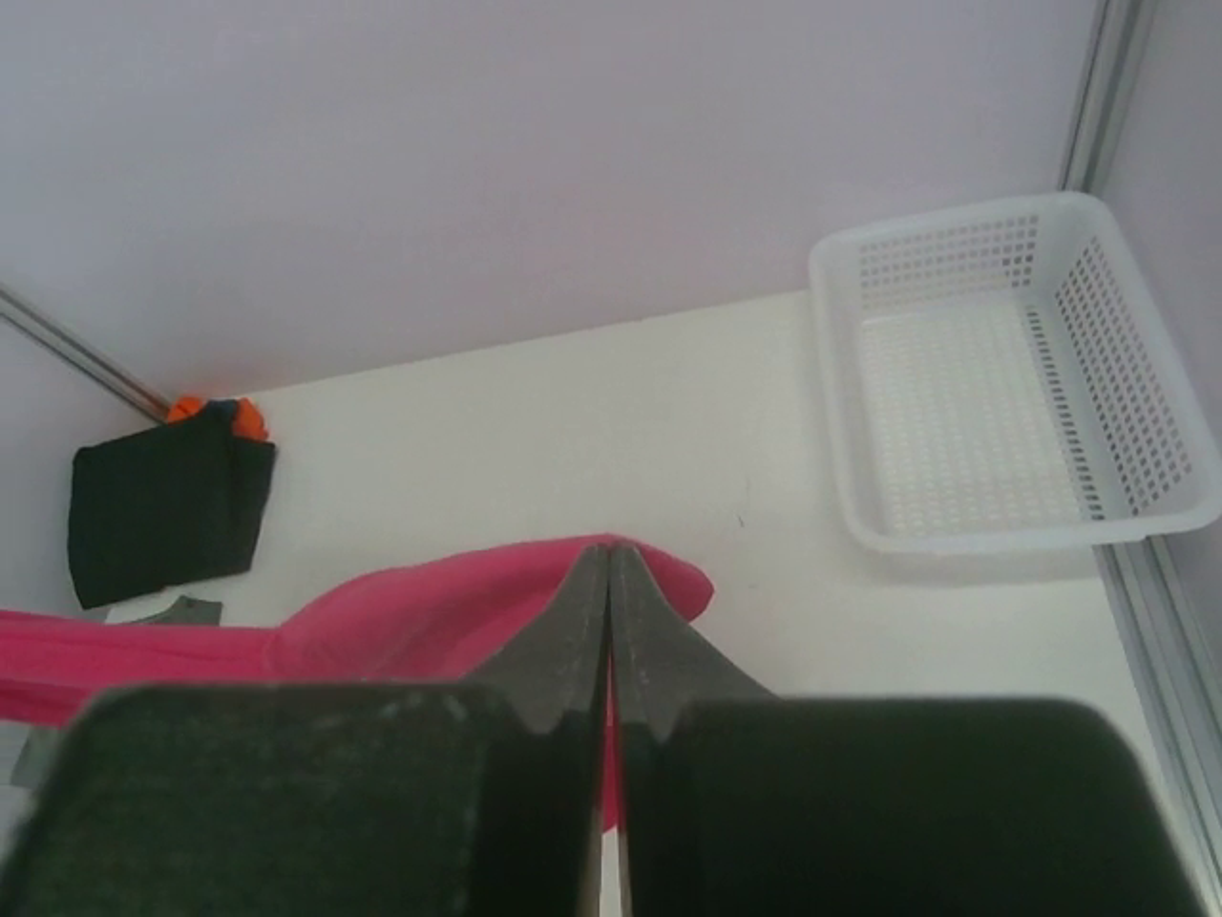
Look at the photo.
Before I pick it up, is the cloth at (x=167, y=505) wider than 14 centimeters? yes
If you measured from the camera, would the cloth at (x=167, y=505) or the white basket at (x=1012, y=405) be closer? the white basket
